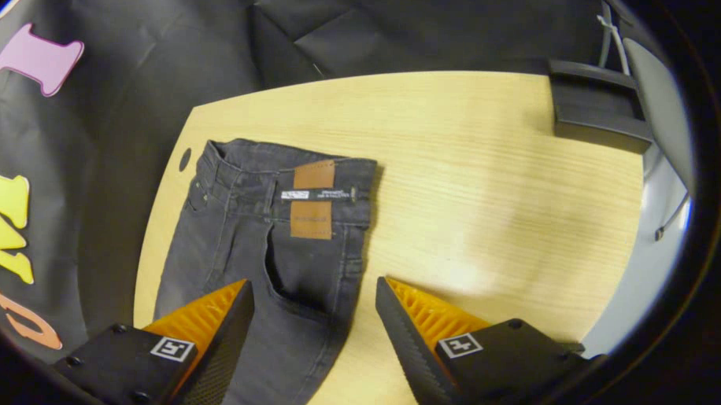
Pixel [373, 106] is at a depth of 20 centimeters.
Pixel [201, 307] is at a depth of 9 centimeters.
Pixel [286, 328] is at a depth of 16 centimeters.
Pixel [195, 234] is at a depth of 26 centimeters.
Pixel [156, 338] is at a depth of 5 centimeters.
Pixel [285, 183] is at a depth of 20 centimeters.
